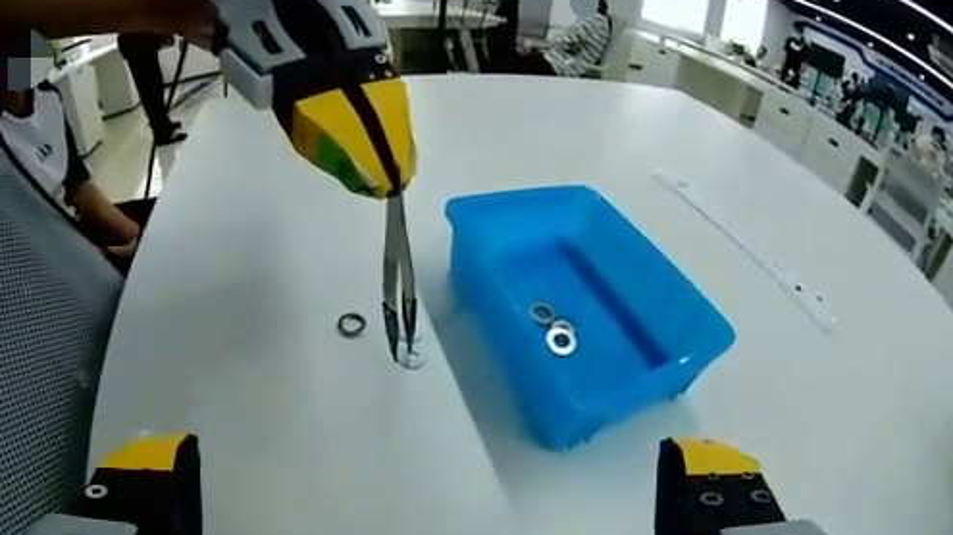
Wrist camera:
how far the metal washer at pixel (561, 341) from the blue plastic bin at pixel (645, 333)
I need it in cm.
about 6.2 cm
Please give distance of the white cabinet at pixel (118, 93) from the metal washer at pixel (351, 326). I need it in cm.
about 411.3 cm
